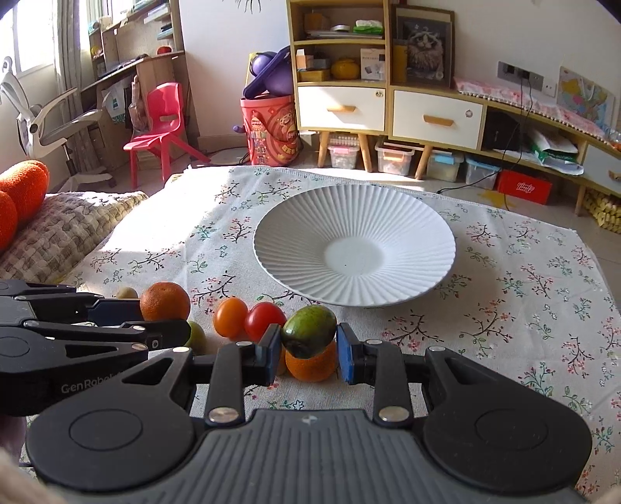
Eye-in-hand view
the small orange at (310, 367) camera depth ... 202 millimeters
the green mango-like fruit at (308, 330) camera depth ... 137 millimeters
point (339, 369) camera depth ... 225 millimeters
